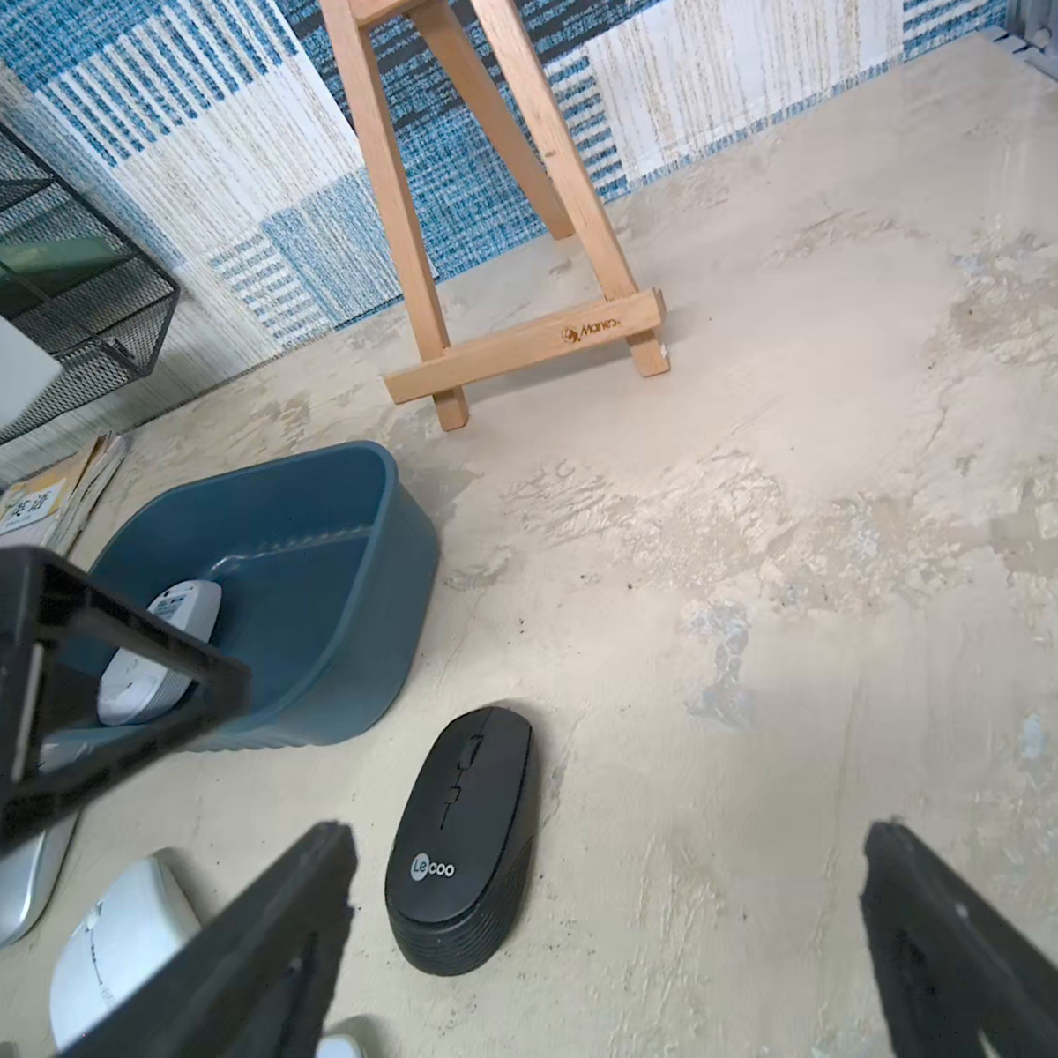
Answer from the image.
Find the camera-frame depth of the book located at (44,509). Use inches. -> 24.3 in
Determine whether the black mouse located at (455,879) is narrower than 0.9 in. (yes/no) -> no
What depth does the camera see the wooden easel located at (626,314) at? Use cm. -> 35.4 cm
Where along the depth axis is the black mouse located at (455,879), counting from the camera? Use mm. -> 236 mm
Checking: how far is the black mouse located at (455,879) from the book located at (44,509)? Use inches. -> 26.2 in
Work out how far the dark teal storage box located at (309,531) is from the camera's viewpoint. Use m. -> 0.425 m
